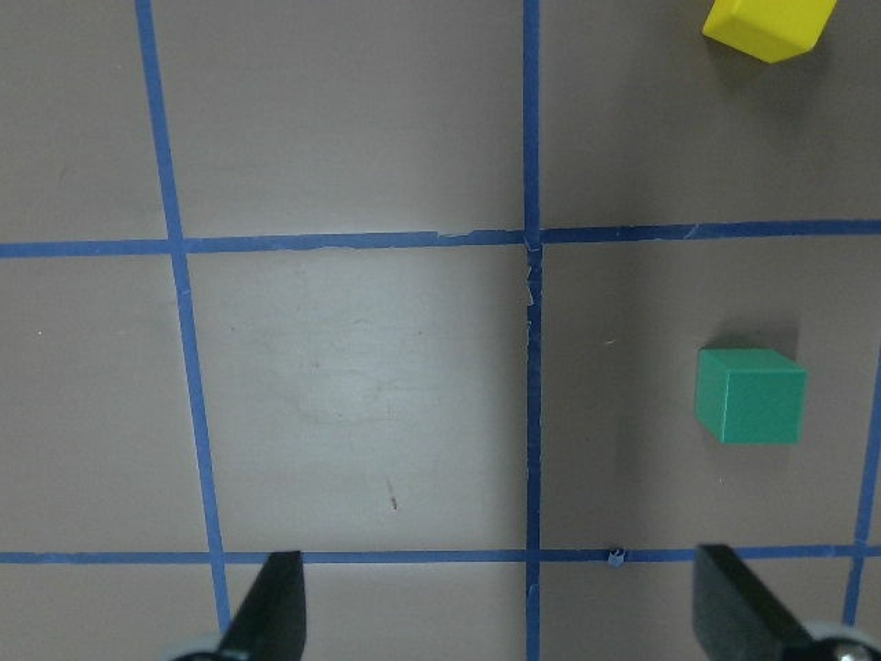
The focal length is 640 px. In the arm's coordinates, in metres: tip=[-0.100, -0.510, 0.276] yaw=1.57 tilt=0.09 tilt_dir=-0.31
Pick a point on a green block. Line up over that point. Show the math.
Green block: at (750, 389)
Going straight down, the gripper lands at: (476, 334)
Error right in the image ≈ 0.167 m
Error up in the image ≈ -0.026 m
Image right, in the arm's axes = (cos(yaw), sin(yaw)) = (cos(1.57), sin(1.57)) = (0.001, 1.000)
Image up, in the arm's axes = (-sin(yaw), cos(yaw)) = (-1.000, 0.001)
Move = error right · image right + error up · image up = 0.167 · (0.001, 1.000) + (-0.026) · (-1.000, 0.001) = (0.026, 0.167) m
Target = tip + move = (-0.100, -0.510) + (0.026, 0.167) = (-0.074, -0.343) m
Length of the move = √(0.026² + 0.167²) = 0.169 m
Lined up already (within 0.02 m)? 0.169 ≥ 0.02, so no
